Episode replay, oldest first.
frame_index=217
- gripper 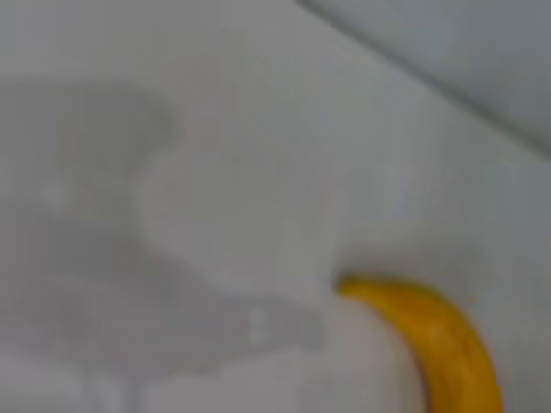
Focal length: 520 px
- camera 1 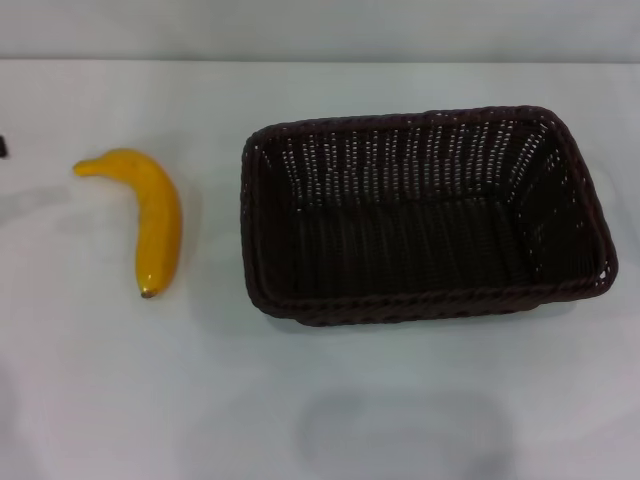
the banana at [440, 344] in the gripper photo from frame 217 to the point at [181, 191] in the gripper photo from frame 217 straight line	168 millimeters
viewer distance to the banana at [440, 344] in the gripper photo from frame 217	298 millimeters
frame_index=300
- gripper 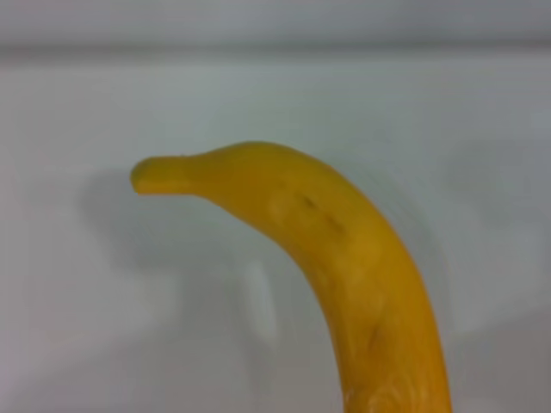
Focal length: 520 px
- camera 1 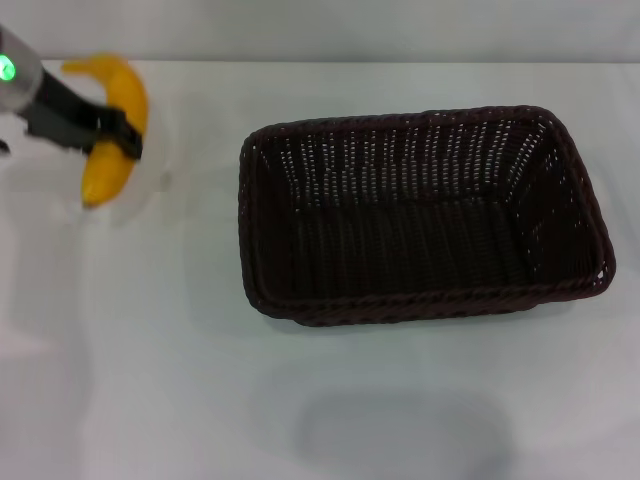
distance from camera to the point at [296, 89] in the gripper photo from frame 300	255 millimeters
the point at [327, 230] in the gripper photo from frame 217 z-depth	314 millimeters
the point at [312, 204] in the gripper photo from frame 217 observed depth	312 millimeters
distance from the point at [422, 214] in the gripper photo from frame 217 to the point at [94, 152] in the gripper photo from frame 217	205 millimeters
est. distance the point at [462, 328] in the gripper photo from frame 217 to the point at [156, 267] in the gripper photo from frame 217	174 millimeters
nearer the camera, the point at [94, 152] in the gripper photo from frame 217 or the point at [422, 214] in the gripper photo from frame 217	The point at [94, 152] in the gripper photo from frame 217
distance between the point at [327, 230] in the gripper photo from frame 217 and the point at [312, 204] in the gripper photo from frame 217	18 millimeters
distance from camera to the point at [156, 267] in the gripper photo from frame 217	273 millimeters
